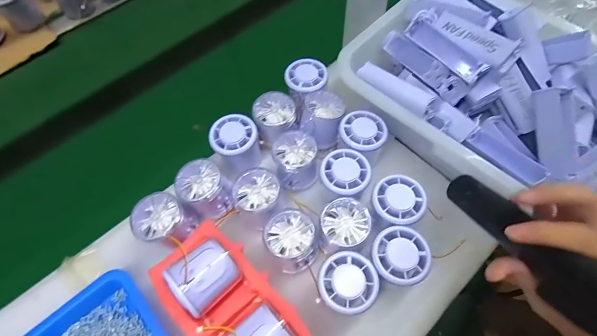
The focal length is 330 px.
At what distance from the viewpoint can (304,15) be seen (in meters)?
0.71

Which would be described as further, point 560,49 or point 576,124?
point 560,49

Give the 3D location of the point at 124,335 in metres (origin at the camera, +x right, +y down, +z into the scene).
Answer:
(-0.185, 0.178, 0.347)

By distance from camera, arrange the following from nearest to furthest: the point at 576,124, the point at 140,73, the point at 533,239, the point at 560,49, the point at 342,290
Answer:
the point at 533,239 < the point at 342,290 < the point at 576,124 < the point at 560,49 < the point at 140,73

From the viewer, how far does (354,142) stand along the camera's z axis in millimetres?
385

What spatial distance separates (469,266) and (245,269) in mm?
247

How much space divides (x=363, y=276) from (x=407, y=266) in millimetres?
45

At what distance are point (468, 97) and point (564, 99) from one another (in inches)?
3.69

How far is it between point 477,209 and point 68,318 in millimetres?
436

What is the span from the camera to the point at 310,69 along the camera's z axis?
43.9cm

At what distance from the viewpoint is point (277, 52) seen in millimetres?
762

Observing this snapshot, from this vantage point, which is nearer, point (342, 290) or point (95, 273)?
point (342, 290)

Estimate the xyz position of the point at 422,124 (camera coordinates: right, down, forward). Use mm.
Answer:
(137, -48, 362)

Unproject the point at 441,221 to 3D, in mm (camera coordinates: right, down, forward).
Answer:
(166, 62, 379)

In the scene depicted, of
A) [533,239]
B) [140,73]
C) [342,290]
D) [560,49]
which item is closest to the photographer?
[533,239]

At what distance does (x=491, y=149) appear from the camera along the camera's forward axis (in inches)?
15.90

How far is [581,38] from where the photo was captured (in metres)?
0.39

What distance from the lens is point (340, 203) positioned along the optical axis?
0.35 metres

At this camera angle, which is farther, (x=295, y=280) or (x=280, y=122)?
(x=280, y=122)

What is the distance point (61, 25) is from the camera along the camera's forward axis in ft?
1.93

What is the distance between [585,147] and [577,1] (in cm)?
28.2

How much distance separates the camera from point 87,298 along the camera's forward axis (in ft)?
1.18

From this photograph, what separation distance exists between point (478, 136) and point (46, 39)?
0.72 metres
